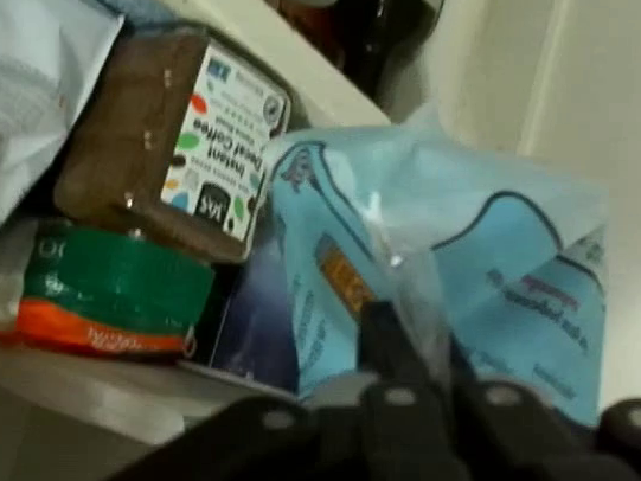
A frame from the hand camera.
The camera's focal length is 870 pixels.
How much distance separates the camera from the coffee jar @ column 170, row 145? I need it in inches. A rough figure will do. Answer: 14 inches from the camera.
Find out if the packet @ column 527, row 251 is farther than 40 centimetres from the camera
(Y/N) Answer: N
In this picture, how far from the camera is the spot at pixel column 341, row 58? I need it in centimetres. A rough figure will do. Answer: The spot at pixel column 341, row 58 sits about 56 centimetres away.
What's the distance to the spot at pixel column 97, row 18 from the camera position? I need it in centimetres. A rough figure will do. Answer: Roughly 37 centimetres.
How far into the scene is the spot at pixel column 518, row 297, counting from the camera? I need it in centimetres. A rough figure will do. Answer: 17 centimetres.
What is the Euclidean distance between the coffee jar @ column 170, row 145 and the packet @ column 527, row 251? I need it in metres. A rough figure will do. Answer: It's about 0.22 metres.
